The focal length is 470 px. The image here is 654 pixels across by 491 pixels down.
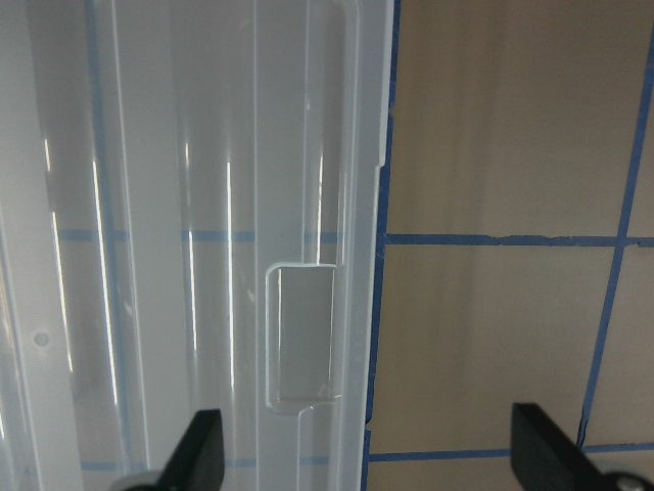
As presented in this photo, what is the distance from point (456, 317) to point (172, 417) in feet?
0.967

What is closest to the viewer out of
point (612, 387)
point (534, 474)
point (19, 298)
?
point (534, 474)

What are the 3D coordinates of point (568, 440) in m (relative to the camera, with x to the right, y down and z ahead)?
(0.061, 0.051, 0.121)

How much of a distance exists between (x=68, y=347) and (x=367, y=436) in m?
0.302

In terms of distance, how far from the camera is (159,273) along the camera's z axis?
42.2 cm

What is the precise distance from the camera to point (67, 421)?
17.67 inches

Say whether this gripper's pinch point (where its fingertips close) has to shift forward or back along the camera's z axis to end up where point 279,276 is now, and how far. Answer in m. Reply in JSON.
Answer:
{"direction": "forward", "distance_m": 0.275}

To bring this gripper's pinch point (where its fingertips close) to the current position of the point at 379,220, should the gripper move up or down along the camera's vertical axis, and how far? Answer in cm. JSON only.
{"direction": "up", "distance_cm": 8.0}

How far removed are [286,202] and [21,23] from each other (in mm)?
245

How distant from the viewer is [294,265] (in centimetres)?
43.3

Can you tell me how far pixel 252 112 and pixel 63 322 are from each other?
0.832 feet

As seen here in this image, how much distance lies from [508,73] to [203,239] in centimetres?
30.2

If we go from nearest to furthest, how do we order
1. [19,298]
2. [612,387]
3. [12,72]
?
[12,72] < [19,298] < [612,387]

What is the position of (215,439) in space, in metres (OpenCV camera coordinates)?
(-0.034, 0.057, 0.136)

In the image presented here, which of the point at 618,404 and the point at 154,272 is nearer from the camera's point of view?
the point at 154,272

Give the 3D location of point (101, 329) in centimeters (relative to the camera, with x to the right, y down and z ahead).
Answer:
(-21.1, 8.0, 42.9)

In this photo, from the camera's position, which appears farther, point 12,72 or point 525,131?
point 525,131

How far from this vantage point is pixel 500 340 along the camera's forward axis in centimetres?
47.5

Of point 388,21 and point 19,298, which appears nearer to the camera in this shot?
point 388,21

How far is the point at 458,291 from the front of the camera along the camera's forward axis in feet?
1.497

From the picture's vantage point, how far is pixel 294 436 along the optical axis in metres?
0.481

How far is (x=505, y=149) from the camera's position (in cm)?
42.4

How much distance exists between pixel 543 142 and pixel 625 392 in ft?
0.965

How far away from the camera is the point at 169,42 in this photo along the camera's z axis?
37.4 cm

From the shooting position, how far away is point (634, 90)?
1.385 feet

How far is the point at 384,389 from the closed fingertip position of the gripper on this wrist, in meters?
0.332

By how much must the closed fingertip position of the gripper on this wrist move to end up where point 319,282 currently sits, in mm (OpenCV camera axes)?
(-24, -22, 280)
